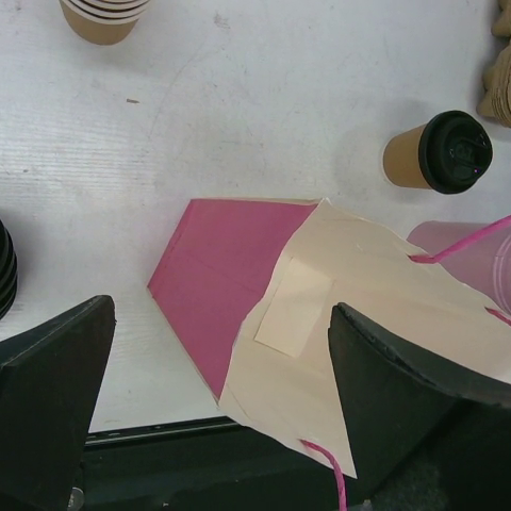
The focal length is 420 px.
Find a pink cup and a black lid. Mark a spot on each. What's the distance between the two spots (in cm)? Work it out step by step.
Pink cup: at (483, 265), depth: about 44.3 cm
Black lid: at (455, 146), depth: about 44.0 cm
Difference in the image plane: about 13.0 cm
Depth difference = 44.3 - 44.0 = 0.3 cm
Total distance = sqrt(difference in the image plane^2 + depth difference^2) = sqrt(13.0^2 + 0.3^2) = 13.0 cm
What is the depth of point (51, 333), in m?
0.105
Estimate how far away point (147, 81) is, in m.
0.423
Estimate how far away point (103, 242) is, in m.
0.425
